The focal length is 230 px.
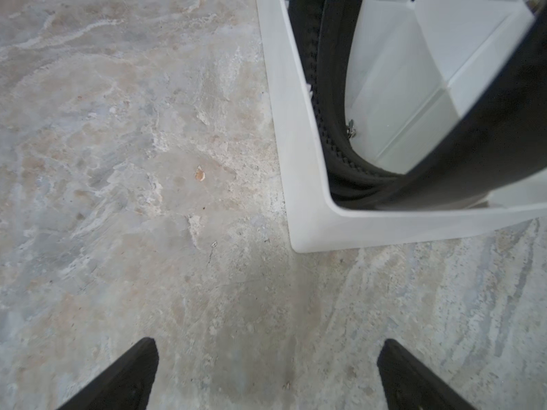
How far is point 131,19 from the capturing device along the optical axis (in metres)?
0.24

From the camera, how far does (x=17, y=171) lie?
0.17m

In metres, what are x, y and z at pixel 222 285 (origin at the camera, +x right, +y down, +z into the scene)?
(-0.036, 0.053, 0.158)

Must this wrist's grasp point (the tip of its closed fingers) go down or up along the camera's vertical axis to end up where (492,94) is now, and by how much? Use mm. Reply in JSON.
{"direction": "up", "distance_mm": 76}

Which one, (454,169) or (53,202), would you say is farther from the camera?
(53,202)

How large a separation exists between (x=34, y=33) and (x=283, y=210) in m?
0.29

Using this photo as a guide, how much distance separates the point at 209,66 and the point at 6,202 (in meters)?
0.20

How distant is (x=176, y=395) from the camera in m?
0.13

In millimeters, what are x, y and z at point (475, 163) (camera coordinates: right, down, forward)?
(51, -10, 60)

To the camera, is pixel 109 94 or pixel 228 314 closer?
pixel 228 314

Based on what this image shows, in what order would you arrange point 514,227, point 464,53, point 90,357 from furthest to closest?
1. point 514,227
2. point 464,53
3. point 90,357

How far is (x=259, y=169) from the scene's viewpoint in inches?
7.64

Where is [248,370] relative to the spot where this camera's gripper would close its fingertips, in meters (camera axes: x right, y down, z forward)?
(-0.013, 0.043, 0.048)

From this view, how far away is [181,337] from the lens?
143 mm

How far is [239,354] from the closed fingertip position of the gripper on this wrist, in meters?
0.07

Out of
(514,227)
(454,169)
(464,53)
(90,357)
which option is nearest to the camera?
(454,169)

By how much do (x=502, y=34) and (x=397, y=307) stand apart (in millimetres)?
192

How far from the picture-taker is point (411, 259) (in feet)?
0.60

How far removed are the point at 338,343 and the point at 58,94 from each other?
298 mm

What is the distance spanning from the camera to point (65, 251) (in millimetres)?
154

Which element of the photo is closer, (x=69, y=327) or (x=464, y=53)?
(x=69, y=327)

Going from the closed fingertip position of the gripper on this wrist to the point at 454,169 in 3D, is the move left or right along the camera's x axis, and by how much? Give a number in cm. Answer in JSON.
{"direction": "right", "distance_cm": 5.0}

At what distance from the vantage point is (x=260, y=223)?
0.582 ft

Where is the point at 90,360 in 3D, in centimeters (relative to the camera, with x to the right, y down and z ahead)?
(-11.2, 8.9, 13.3)

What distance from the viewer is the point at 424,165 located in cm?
6.5

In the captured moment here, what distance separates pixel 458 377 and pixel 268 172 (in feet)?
0.63

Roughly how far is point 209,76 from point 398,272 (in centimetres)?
23.2
